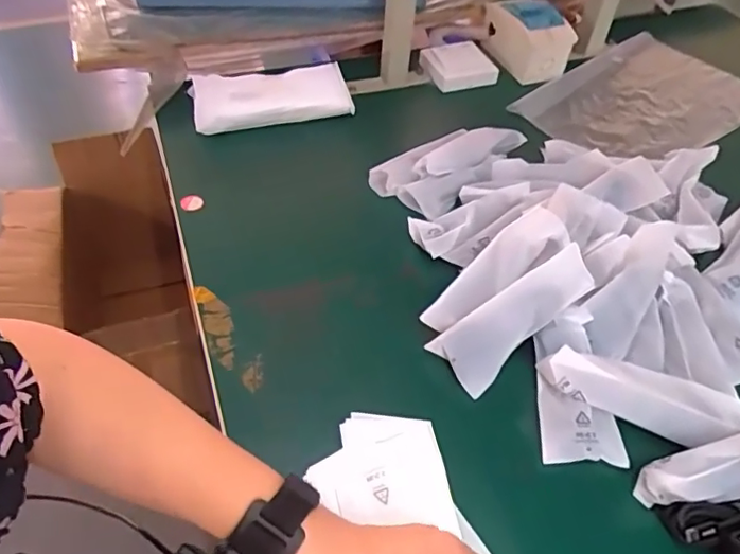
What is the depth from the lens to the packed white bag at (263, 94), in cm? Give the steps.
Edges: (193, 108), (349, 91)
Real size across the view ≈ 20.5 cm
Size in the image = √((349 − 193)² + (108 − 91)²) = 157 px
Focal length ≈ 590 px
Depth = focal length × real size / size in the image = 590 × 20.5 / 157 = 77.0 cm
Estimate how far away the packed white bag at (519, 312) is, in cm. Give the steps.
Edges: (453, 371), (579, 252)
Real size across the view ≈ 15.1 cm
Size in the image = √((579 − 453)² + (371 − 252)²) = 173 px
Depth = focal length × real size / size in the image = 590 × 15.1 / 173 = 51.5 cm
